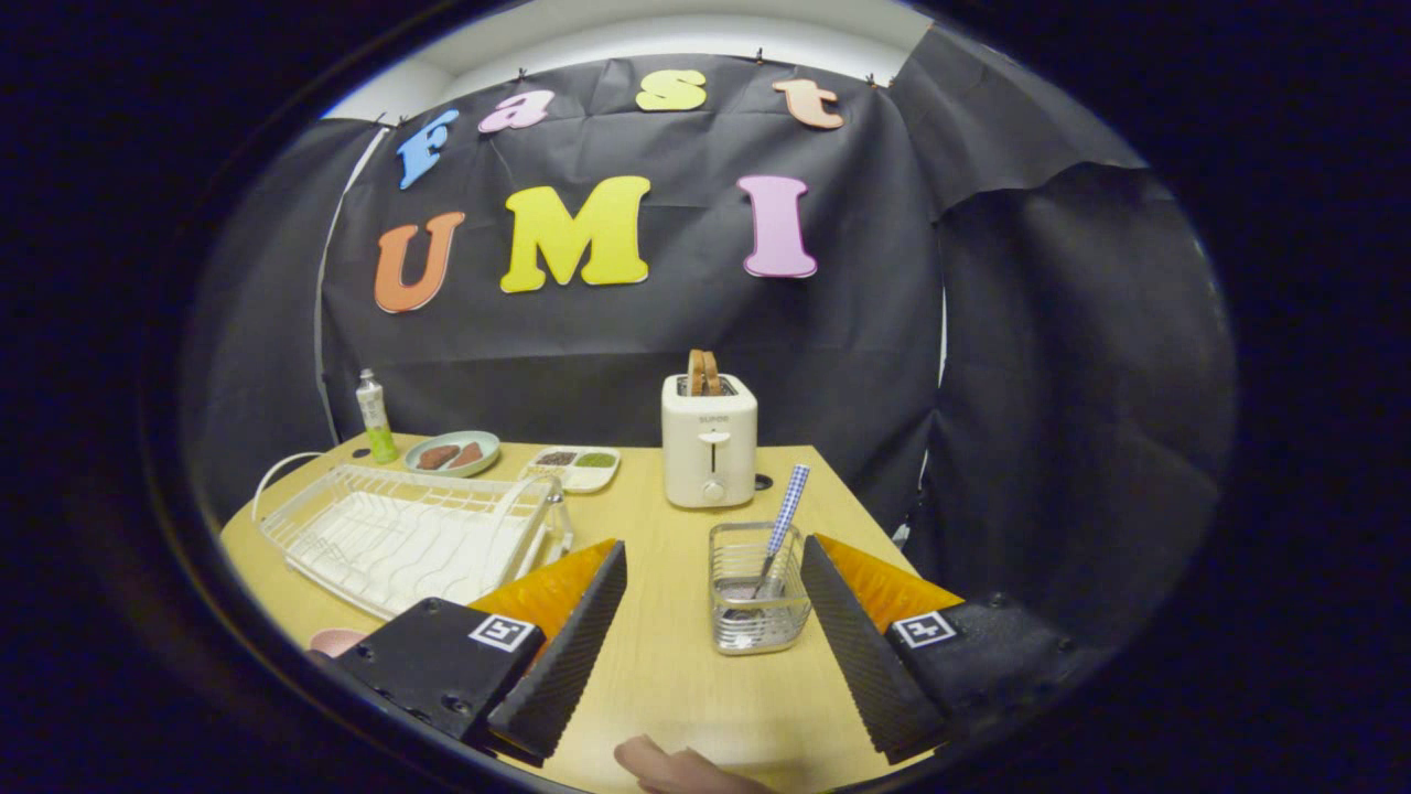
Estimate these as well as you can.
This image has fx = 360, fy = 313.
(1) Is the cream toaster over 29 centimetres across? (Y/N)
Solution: N
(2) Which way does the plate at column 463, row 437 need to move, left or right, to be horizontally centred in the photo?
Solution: right
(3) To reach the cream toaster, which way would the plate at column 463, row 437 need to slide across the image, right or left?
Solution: right
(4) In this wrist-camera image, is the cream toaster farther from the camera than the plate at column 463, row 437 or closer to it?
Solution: closer
